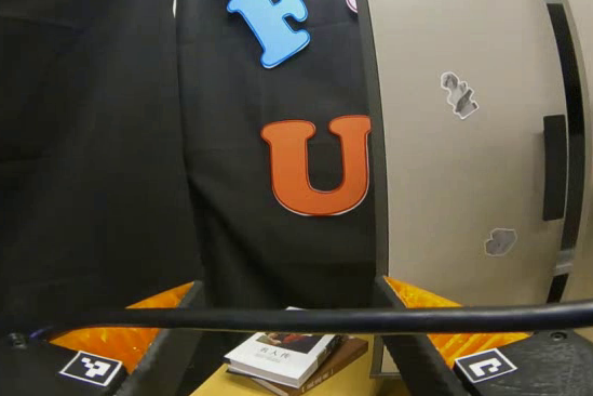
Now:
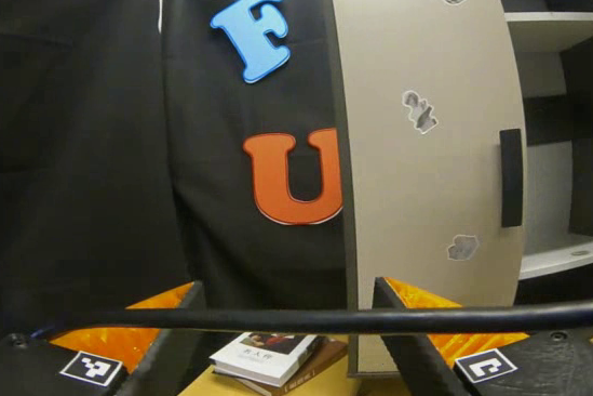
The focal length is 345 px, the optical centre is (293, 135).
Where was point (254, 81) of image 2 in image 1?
[272, 66]
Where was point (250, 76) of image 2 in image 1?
[268, 61]
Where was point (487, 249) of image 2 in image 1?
[525, 243]
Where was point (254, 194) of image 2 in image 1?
[272, 183]
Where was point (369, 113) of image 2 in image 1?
[406, 96]
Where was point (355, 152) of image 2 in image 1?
[389, 137]
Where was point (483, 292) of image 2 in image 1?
[509, 289]
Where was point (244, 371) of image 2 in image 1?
[260, 371]
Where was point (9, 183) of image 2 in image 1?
[15, 173]
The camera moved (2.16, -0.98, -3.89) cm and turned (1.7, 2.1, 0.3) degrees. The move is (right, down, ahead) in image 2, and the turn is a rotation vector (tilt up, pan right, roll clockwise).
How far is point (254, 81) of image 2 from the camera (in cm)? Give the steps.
In image 1: (272, 66)
Lens distortion: too large to triangulate
Estimated depth ≈ 105.4 cm
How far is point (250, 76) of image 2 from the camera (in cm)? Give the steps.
In image 1: (268, 61)
Lens distortion: too large to triangulate
Estimated depth ≈ 105.8 cm
